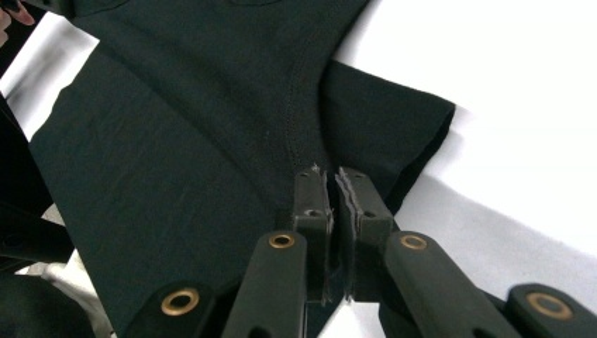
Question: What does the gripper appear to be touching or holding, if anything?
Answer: Apparently the dark cloth

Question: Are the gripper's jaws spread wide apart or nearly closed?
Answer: The gripper's jaws are nearly closed, with their tips close together.

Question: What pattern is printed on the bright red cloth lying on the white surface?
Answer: The cloth isn't bright red or patterned; it is a plain, very dark color.

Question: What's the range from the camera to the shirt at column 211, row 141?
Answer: 0.189 m

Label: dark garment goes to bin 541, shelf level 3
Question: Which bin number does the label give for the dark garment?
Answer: Bin 541

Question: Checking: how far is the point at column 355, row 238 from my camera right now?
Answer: 0.079 m

